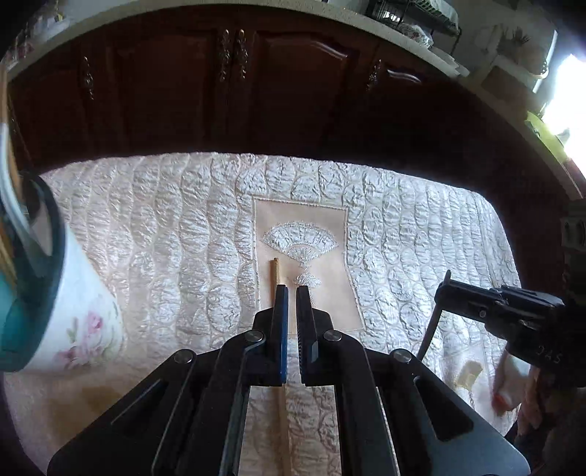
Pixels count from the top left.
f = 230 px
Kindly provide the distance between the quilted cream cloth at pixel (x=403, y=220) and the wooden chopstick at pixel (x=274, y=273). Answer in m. 0.176 m
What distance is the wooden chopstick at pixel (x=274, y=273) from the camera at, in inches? 8.3 in
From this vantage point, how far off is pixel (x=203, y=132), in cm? 59.8 cm
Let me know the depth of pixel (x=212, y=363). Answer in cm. 6.6 cm
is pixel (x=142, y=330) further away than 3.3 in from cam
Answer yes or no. yes
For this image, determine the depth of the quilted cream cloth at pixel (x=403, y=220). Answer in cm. 26.1 cm
